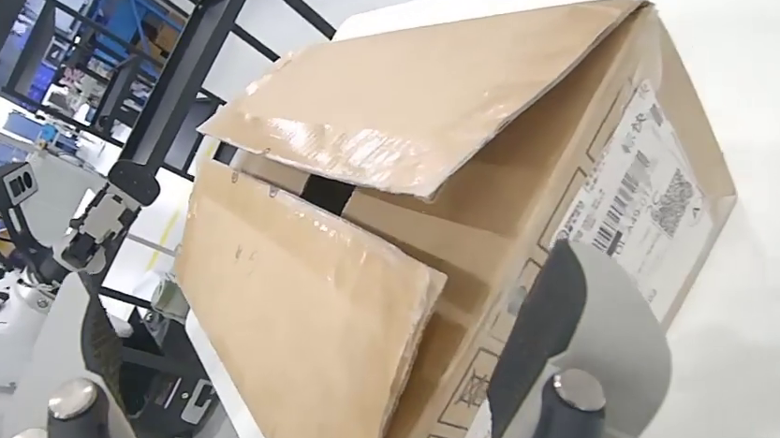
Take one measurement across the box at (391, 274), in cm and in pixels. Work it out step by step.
True size ≈ 27.9 cm
Edges: (227, 368), (698, 101)
Apparent size = √((698 − 227)² + (368 − 101)²) = 541 px
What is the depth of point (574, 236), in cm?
17.6
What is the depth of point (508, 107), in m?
0.156
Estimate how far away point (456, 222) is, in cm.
18.8
